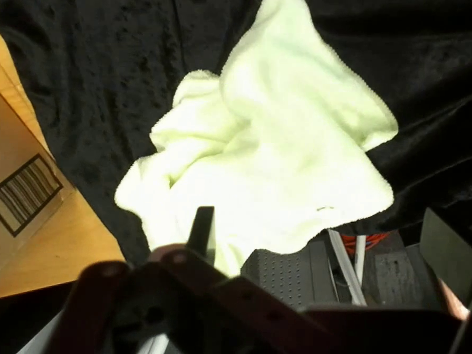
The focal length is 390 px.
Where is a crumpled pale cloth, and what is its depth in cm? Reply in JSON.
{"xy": [277, 133], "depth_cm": 28.2}
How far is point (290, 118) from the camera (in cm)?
27.9
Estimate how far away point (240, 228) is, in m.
0.34
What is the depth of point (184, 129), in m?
0.31
